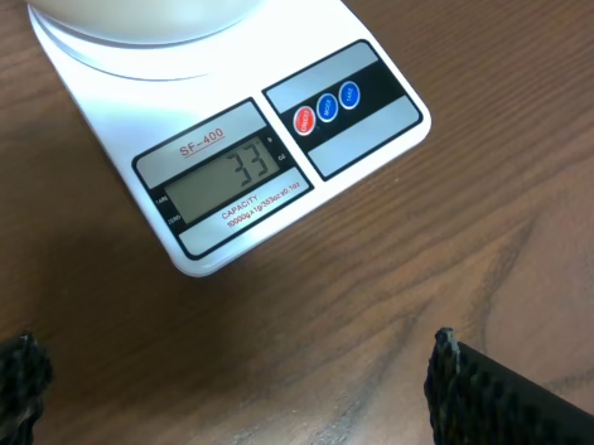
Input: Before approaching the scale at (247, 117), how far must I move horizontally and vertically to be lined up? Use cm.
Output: Right: 0.4cm, up: 2.9cm
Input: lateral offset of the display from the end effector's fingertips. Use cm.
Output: Right: 0.2cm
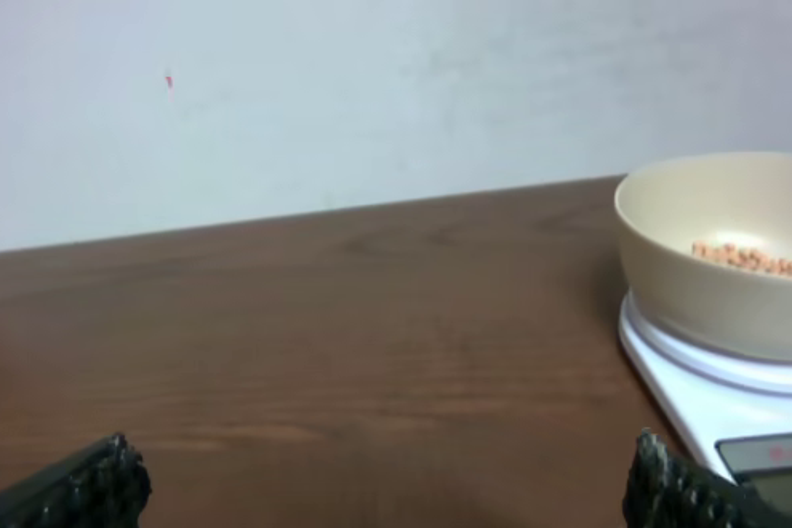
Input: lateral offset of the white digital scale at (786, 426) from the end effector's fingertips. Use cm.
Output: Right: 19.8cm
